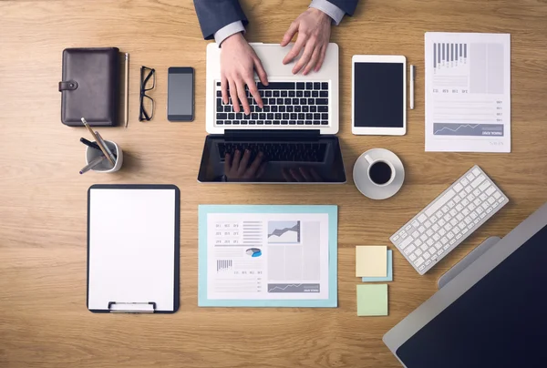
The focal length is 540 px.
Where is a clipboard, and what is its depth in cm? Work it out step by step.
Position in the image: (133, 249)
Endpoints: (132, 312), (133, 185)
Size in pixels = sqrt((133 - 132)^2 + (312 - 185)^2) = 127 px
Real size ≈ 31.5 cm
Distance from the camera = focal length * real size / size in pixels = 540 * 31.5 / 127 = 133.9 cm
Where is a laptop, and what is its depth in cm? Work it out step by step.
Position in the image: (274, 126)
Endpoints: (203, 151), (336, 102)
Size in pixels = sqrt((336 - 203)^2 + (151 - 102)^2) = 142 px
Real size ≈ 34.5 cm
Distance from the camera = focal length * real size / size in pixels = 540 * 34.5 / 142 = 131.2 cm
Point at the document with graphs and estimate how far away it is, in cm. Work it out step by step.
Position in the image: (267, 256)
Endpoints: (200, 256), (336, 256)
Size in pixels = 336 - 200 = 136 px
Real size ≈ 33.9 cm
Distance from the camera = focal length * real size / size in pixels = 540 * 33.9 / 136 = 134.6 cm
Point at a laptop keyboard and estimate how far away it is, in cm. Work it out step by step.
Position in the image: (279, 106)
Endpoints: (216, 112), (327, 101)
Size in pixels = sqrt((327 - 216)^2 + (112 - 101)^2) = 112 px
Real size ≈ 27.3 cm
Distance from the camera = focal length * real size / size in pixels = 540 * 27.3 / 112 = 131.6 cm
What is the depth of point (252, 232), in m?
1.351
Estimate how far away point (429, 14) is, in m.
1.369
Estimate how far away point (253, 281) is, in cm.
135.1
